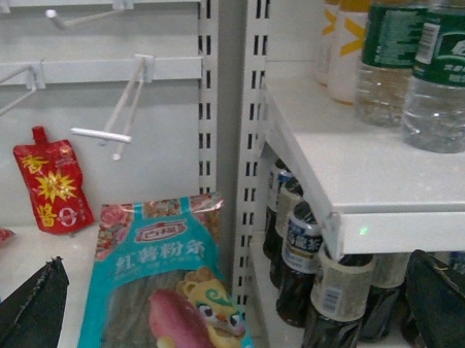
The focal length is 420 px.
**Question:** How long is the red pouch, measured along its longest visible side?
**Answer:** 17.6cm

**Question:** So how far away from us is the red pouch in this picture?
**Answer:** 64.3cm

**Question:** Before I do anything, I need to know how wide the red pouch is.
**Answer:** 8.9cm

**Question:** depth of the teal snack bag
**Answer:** 44.1cm

